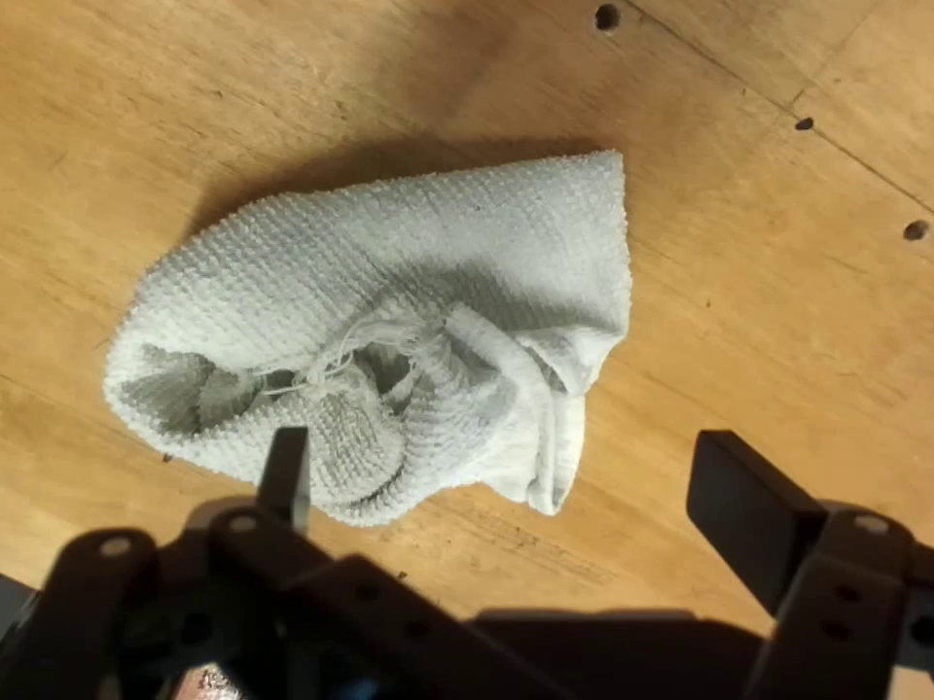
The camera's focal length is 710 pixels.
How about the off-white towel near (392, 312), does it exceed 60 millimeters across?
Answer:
yes
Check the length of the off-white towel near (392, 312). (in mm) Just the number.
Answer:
212
